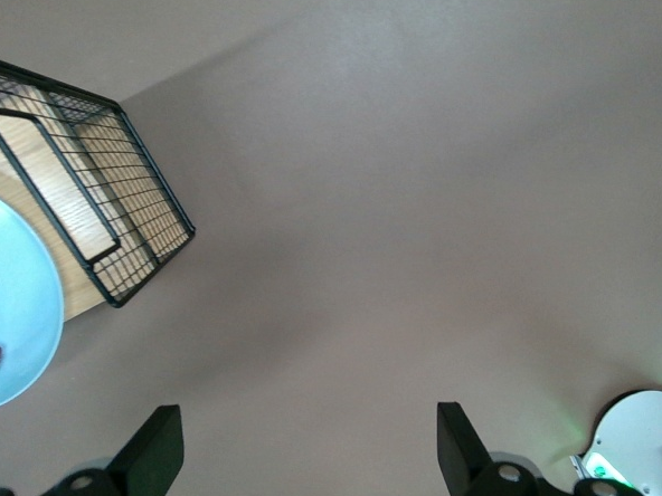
The estimated depth of the point at <629, 270> from the camera is fifty-five centimetres.
The estimated depth of the point at <104, 193> from the camera is thirty-two centimetres.
The estimated depth of the point at <584, 63> from the camera is forty-nine centimetres.
The estimated depth of the point at <75, 73> from the camera is forty-four centimetres.
The estimated depth of the point at <425, 67> from the camera is forty-seven centimetres.
The estimated depth of the point at <208, 32> from the camera is forty-four centimetres.
The straight-line distance between the point at <149, 155> and the point at <584, 63> is fifty centimetres.
The range from the camera to the point at <149, 155> is forty-six centimetres.
